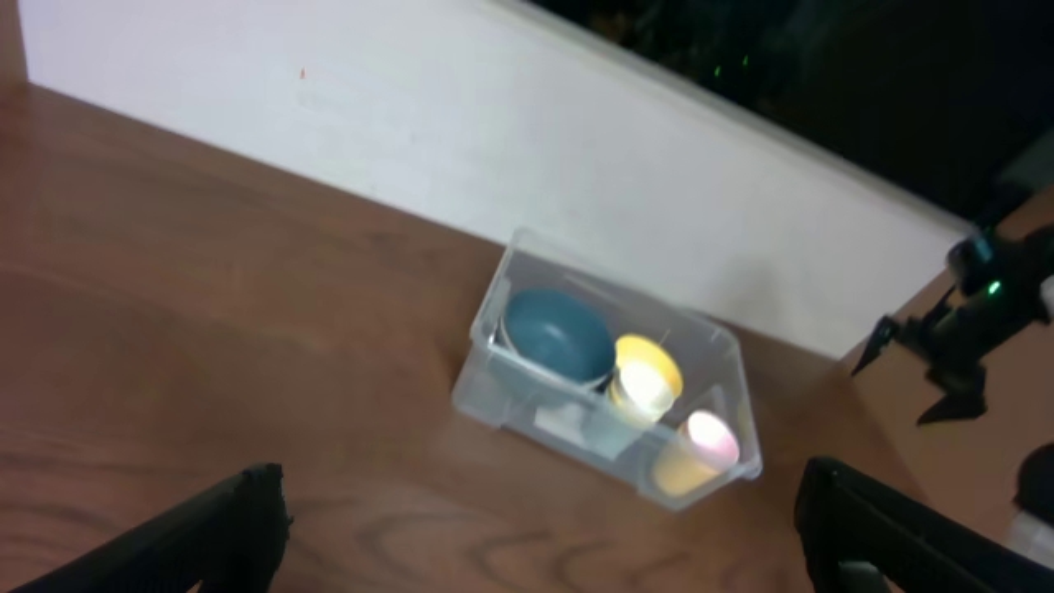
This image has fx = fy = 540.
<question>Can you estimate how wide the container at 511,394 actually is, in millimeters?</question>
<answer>about 378 millimeters</answer>
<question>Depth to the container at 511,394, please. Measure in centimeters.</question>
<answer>about 62.9 centimeters</answer>
